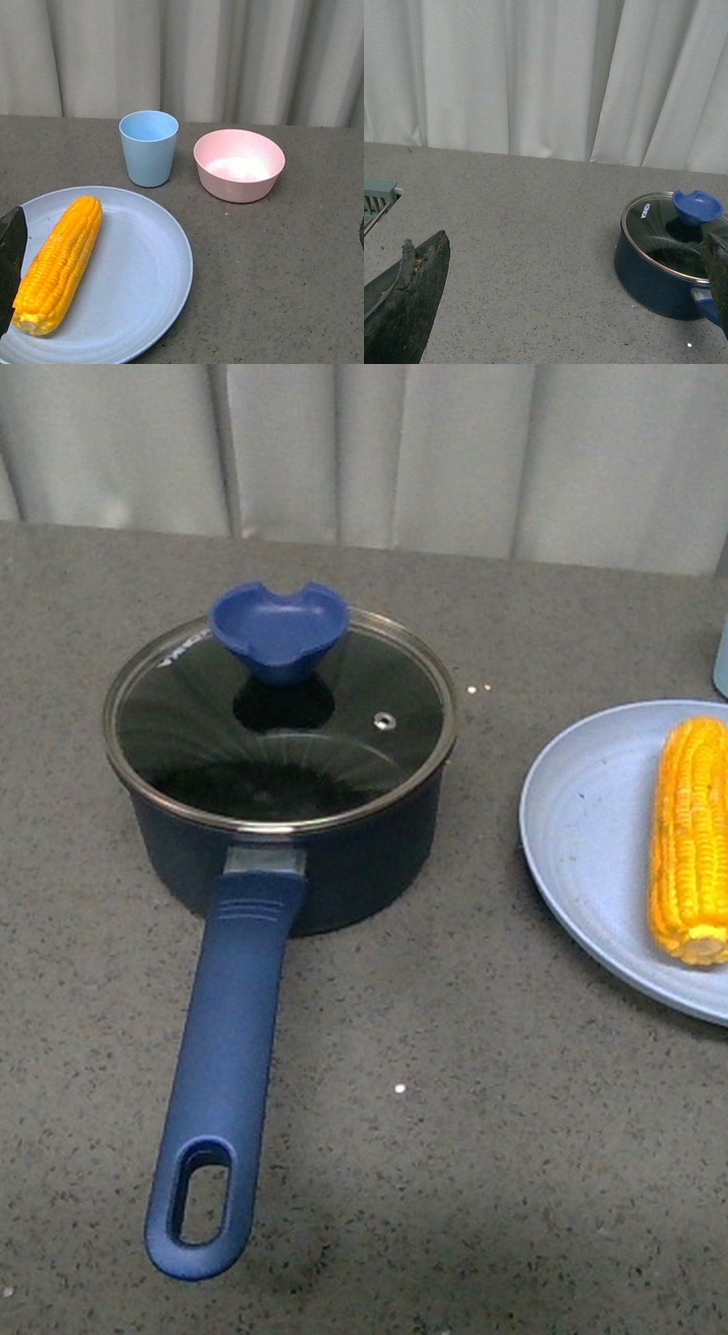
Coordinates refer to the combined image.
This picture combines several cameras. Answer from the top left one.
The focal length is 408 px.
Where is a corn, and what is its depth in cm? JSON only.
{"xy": [58, 262], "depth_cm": 37.7}
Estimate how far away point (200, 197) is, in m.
0.532
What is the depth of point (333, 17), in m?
0.625
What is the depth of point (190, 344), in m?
0.361
